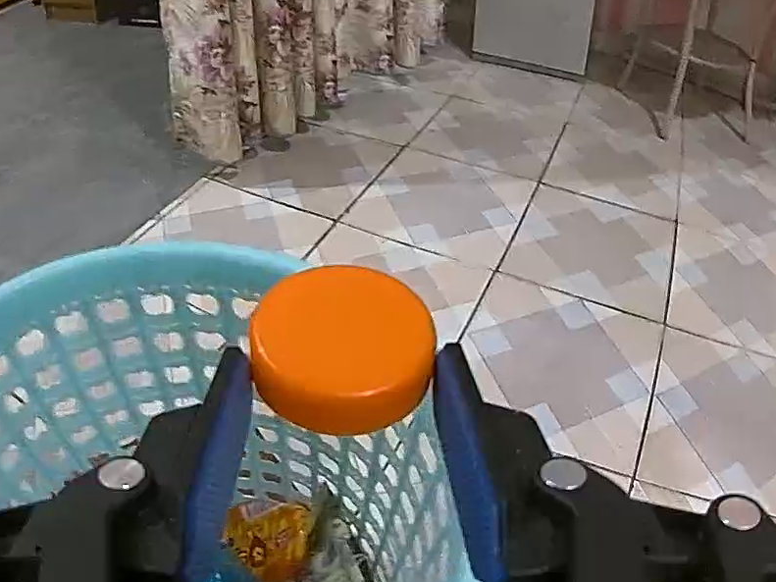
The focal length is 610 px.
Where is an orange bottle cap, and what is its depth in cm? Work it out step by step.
Location: (338, 340)
Opposite edges: (249, 350), (435, 350)
Apparent span = 435 - 249 = 186 px
Actual span ≈ 3.7 cm
Depth = focal length × actual span / apparent span = 610 × 3.7 / 186 = 12.1 cm
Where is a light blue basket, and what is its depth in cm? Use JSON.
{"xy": [44, 380], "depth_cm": 28.1}
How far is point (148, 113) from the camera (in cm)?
151.0
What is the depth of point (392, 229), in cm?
109.1
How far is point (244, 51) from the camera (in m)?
1.110
